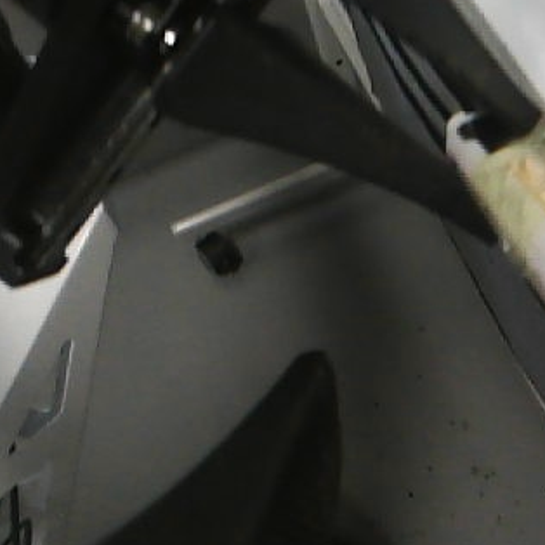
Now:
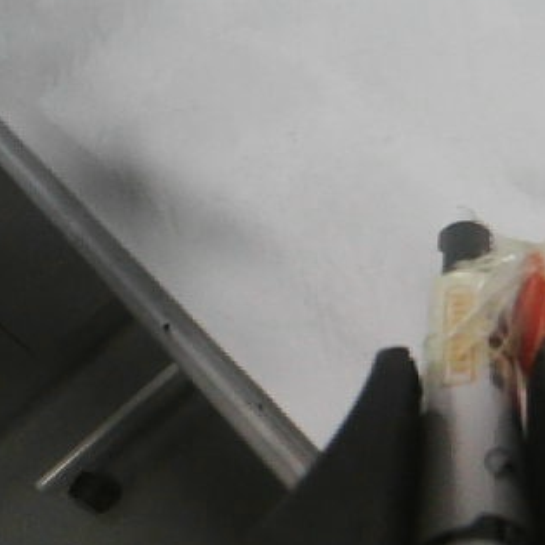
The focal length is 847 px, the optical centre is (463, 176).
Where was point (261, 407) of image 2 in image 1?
out of view
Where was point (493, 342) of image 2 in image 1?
moved
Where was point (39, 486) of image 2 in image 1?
[174, 230]
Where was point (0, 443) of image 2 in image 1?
[148, 181]
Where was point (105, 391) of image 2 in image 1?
[251, 167]
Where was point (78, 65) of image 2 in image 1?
out of view
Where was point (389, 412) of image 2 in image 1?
on the gripper
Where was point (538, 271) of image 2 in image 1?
moved
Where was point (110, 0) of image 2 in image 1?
out of view
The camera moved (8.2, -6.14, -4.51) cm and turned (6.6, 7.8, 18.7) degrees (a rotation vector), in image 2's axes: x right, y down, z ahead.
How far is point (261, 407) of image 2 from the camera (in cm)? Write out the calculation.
Same point in image 1: out of view, so can't triangulate
Estimated depth ≈ 32.0 cm
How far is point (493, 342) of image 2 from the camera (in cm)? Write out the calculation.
Same point in image 1: it moved, so can't triangulate
Estimated depth ≈ 12.8 cm
